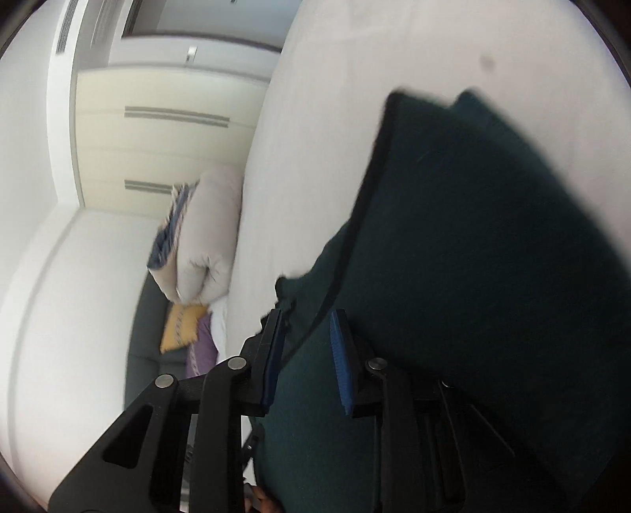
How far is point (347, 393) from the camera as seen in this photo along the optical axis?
70 mm

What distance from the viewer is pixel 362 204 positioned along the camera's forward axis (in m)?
0.13

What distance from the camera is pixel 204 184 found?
3.791ft

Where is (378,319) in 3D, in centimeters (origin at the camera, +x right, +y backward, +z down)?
(3.2, -10.9, 3.1)

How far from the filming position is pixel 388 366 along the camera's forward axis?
0.248 ft

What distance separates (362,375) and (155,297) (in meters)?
1.93

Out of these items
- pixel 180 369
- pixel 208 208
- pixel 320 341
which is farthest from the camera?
pixel 180 369

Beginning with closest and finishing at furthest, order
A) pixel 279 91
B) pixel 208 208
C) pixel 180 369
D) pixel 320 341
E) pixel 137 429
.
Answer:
pixel 137 429 → pixel 320 341 → pixel 279 91 → pixel 208 208 → pixel 180 369

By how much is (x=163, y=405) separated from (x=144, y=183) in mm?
2602

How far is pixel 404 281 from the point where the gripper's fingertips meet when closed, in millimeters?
56

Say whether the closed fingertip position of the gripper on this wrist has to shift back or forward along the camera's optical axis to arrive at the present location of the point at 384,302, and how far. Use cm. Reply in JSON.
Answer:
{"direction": "back", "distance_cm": 2.2}

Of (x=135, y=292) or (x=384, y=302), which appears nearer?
(x=384, y=302)

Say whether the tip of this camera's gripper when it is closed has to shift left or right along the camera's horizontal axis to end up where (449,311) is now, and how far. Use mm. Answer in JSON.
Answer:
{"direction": "right", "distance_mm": 48}

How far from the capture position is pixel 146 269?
6.100 feet

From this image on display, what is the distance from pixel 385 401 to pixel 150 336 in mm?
1807

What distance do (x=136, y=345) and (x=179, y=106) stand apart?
6.112 feet

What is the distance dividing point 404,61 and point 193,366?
1.41m

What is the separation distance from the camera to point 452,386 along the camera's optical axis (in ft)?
0.21

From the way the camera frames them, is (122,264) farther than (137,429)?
Yes

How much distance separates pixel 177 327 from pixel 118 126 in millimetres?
1824

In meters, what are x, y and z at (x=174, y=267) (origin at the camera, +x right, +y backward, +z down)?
(-0.674, -1.080, 0.071)

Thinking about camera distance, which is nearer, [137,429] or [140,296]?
[137,429]

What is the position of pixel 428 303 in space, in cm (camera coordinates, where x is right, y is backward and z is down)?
(4.5, -8.4, 1.9)

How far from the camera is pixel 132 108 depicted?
1.38 m

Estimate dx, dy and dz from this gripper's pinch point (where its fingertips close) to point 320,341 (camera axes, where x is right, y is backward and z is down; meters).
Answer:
(0.005, -0.026, 0.022)

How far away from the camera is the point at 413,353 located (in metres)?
0.09

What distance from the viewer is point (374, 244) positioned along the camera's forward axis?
119 mm
